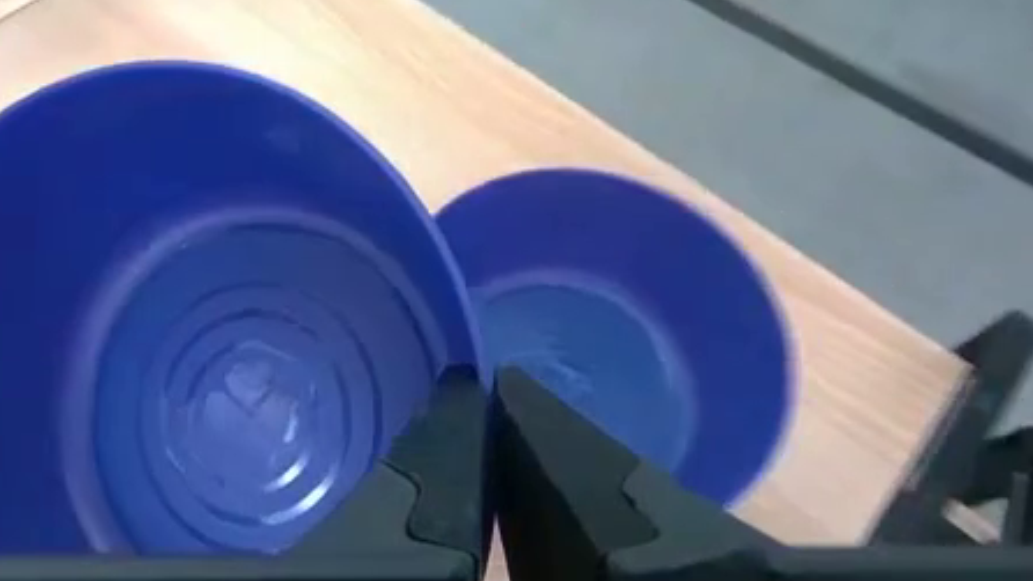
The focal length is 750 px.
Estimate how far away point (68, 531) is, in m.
0.156
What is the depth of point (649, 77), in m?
1.806
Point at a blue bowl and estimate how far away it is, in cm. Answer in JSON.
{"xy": [628, 309], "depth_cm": 25.3}
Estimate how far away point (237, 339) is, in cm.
15.5
